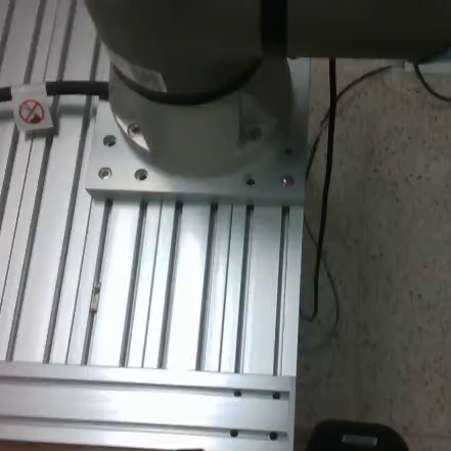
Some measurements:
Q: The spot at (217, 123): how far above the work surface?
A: 3.6 in
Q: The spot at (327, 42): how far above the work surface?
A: 7.1 in
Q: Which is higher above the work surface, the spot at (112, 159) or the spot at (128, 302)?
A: the spot at (112, 159)
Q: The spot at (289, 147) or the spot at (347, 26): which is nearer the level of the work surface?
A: the spot at (289, 147)
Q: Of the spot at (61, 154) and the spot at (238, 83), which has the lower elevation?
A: the spot at (61, 154)
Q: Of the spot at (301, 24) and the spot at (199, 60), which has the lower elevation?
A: the spot at (199, 60)
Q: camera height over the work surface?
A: 18.2 in
